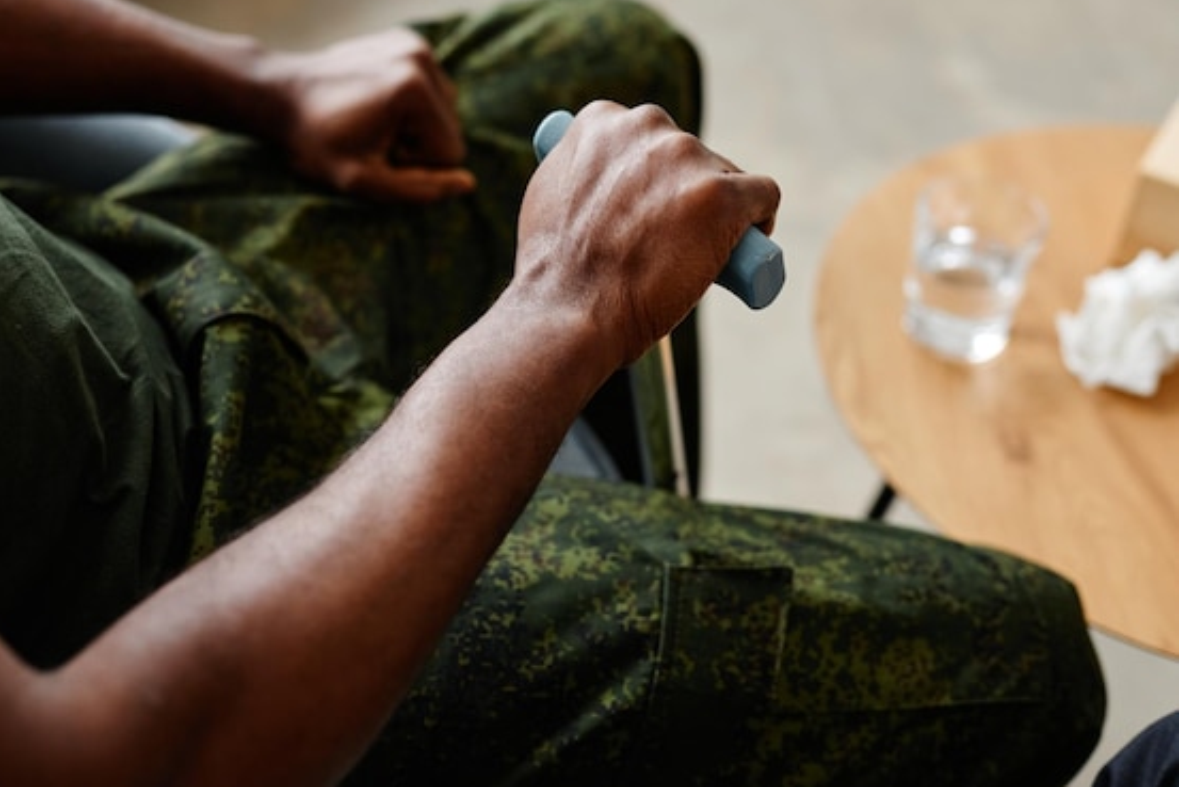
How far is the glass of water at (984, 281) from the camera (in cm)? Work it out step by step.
Opposite edges: (975, 177), (975, 363)
Physical size ≈ 13.5 cm
Size in pixels = 363 - 177 = 186 px
Focal length ≈ 1520 px
Depth = focal length · physical size / size in pixels = 1520 · 13.5 / 186 = 110.3 cm
